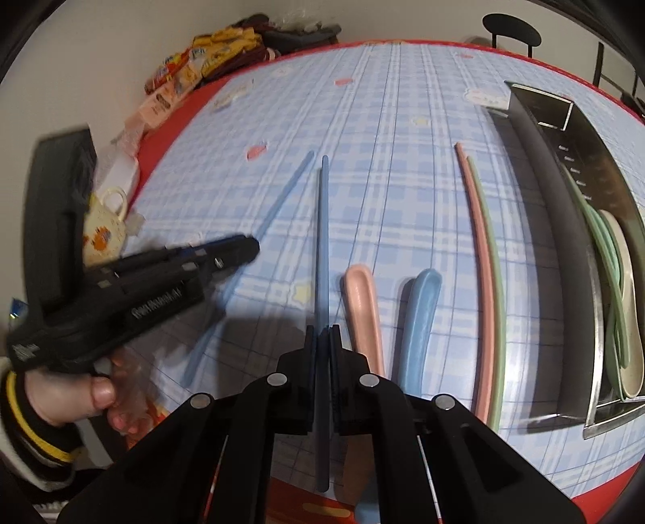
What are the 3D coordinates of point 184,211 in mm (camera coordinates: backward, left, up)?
(-245, 154, 65)

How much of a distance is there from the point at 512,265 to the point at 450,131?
0.446 ft

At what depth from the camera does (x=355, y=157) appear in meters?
0.20

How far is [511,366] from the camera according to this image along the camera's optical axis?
0.10 metres

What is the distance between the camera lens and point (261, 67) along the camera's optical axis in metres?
0.41

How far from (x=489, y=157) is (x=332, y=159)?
0.14m

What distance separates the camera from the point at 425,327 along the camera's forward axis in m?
0.12

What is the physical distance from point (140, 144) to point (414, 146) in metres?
0.64

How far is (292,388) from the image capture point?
0.08 m

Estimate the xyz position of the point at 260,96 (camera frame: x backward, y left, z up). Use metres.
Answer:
(-0.319, 0.097, 0.273)

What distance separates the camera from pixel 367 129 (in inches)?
8.21

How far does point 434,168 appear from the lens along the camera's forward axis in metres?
0.17

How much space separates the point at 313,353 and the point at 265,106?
0.34 metres

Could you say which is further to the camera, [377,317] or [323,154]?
[323,154]

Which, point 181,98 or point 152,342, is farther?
point 181,98

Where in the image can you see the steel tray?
(564,226)

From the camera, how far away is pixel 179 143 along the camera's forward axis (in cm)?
34.7

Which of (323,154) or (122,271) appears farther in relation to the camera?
(323,154)
